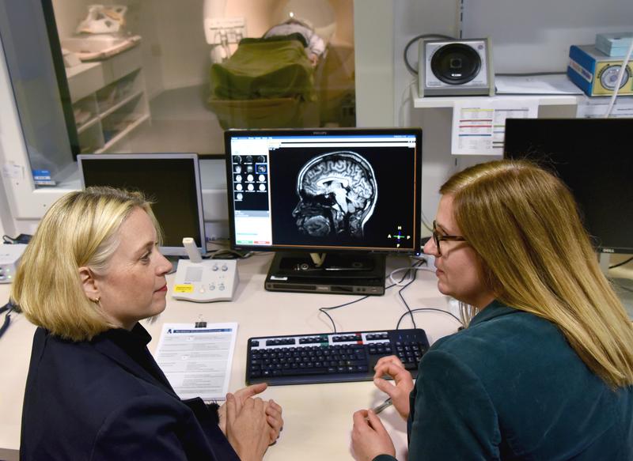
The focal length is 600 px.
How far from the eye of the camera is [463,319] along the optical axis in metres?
1.53

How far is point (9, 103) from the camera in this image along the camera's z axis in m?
2.12

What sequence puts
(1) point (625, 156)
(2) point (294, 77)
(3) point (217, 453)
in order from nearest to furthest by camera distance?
1. (3) point (217, 453)
2. (1) point (625, 156)
3. (2) point (294, 77)

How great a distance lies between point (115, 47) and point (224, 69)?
431mm

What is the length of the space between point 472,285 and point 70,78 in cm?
183

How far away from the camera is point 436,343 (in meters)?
1.05

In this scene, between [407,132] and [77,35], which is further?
[77,35]

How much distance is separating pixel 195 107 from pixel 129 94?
28cm

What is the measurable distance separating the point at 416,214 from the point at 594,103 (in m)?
0.59

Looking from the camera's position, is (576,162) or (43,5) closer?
(576,162)

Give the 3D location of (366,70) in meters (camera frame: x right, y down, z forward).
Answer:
(0.16, -0.51, 1.94)

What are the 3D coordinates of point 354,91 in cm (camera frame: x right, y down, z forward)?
(13, -48, 209)

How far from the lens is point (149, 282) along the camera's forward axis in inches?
46.5

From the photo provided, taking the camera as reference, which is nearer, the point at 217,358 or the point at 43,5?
the point at 217,358

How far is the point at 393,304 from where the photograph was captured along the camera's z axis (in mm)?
1781

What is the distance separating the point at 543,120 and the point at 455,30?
47 centimetres

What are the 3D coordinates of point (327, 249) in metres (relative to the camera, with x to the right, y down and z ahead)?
(0.04, 0.06, 1.87)

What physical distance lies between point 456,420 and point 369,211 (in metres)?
0.95

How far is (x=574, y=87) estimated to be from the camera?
1.76 m

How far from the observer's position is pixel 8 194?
2246mm

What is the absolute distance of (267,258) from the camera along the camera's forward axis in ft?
6.81

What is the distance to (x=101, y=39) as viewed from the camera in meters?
2.26

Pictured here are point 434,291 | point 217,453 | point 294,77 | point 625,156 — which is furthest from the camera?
point 294,77
